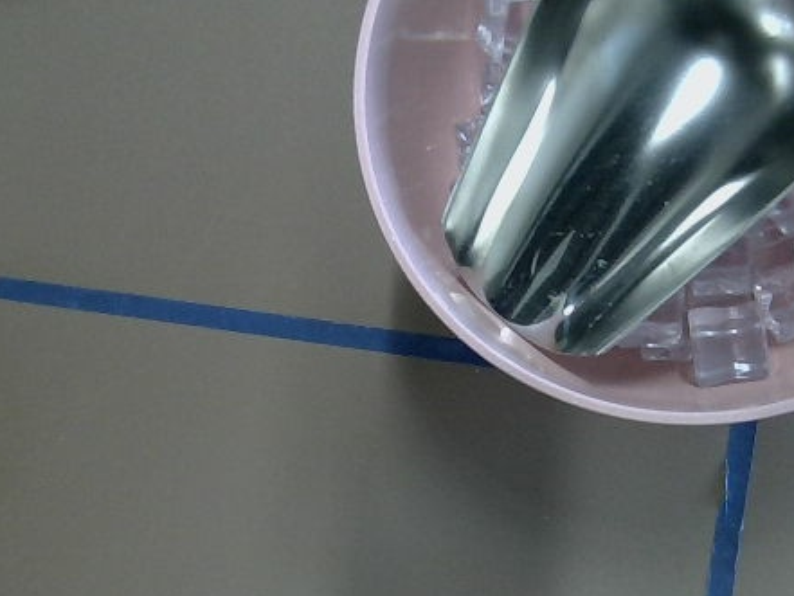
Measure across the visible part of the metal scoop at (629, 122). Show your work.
Physical size ≈ 9.2 cm
Opposite edges: (511, 65), (778, 195)
Apparent size = √((778 − 511)² + (195 − 65)²) = 297 px
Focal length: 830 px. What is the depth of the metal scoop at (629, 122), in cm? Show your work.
Depth = focal length × physical size ÷ apparent size = 830 × 9.2 ÷ 297 = 25.7 cm
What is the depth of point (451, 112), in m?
0.31
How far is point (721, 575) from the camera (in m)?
0.33
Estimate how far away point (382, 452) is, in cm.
34.9
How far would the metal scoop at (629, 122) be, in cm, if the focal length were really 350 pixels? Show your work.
Depth = focal length × physical size ÷ apparent size = 350 × 9.2 ÷ 297 = 10.8 cm
